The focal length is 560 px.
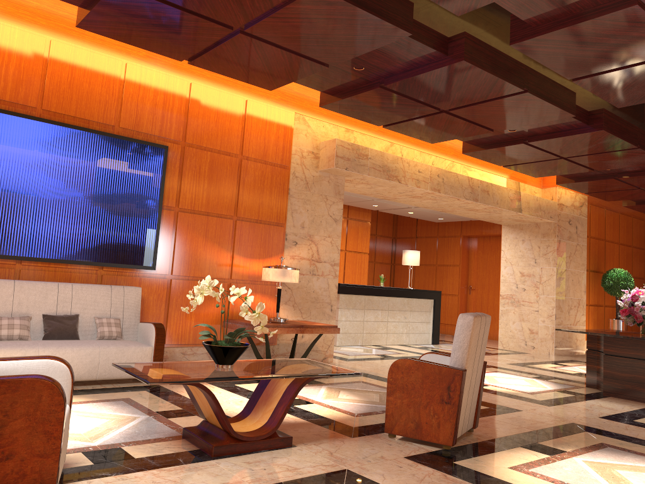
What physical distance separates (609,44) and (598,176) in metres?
5.82

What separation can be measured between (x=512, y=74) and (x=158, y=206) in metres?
4.14

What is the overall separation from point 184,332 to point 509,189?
22.4ft

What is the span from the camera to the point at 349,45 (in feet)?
16.7

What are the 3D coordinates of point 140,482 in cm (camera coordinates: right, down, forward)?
(-96, 138, 293)

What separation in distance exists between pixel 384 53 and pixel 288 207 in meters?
2.91

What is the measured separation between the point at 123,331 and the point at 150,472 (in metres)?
2.97

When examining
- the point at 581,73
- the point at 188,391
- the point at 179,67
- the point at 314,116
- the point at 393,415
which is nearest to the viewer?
the point at 188,391

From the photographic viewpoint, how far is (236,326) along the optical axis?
6.52 m

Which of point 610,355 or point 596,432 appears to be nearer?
point 596,432

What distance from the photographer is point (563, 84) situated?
796 cm

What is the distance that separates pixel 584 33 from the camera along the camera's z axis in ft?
15.0

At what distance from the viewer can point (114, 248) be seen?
6096mm

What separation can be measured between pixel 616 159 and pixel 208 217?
6.12 m

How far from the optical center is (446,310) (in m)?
15.2

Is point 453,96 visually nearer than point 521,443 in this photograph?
No

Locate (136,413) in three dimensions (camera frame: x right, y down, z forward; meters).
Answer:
(-1.46, 1.51, 4.37)

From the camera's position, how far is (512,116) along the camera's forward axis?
6.76 meters

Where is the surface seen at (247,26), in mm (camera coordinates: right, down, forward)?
(-663, -1704, 4917)

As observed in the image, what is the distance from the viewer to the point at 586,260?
13.1 m

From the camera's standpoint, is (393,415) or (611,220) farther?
(611,220)

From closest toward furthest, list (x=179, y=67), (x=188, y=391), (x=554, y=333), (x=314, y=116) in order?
1. (x=188, y=391)
2. (x=179, y=67)
3. (x=314, y=116)
4. (x=554, y=333)

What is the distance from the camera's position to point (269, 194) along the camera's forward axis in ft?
24.5
